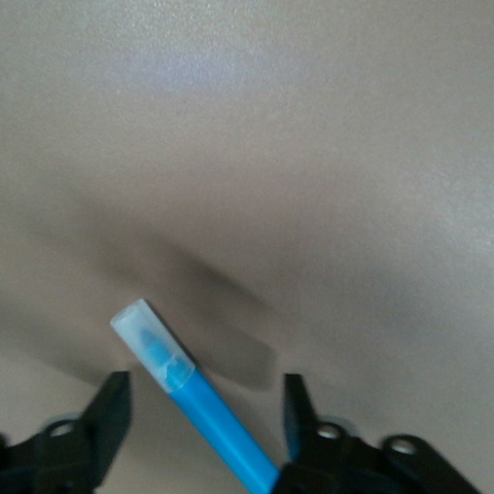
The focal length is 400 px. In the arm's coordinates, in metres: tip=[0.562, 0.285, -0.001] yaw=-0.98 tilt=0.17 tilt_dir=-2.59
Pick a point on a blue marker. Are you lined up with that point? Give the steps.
Blue marker: at (198, 402)
Going straight down, the gripper lands at: (209, 393)
Gap right in the picture: about -0.004 m
Gap up in the picture: about -0.001 m
Picture right, in the arm's axes = (cos(yaw), sin(yaw)) = (cos(-0.98), sin(-0.98)) = (0.557, -0.830)
Picture up, in the arm's axes = (-sin(yaw), cos(yaw)) = (0.830, 0.557)
Move = gap right * picture right + gap up * picture up = -0.004 * (0.557, -0.830) + (-0.001) * (0.830, 0.557) = (-0.003, 0.003) m
Goal = tip + move = (0.562, 0.285) + (-0.003, 0.003) = (0.559, 0.288) m
Length of the move = sqrt((-0.003)^2 + 0.003^2) = 0.004 m
Lined up (within 0.02 m)? 0.004 < 0.02, so yes
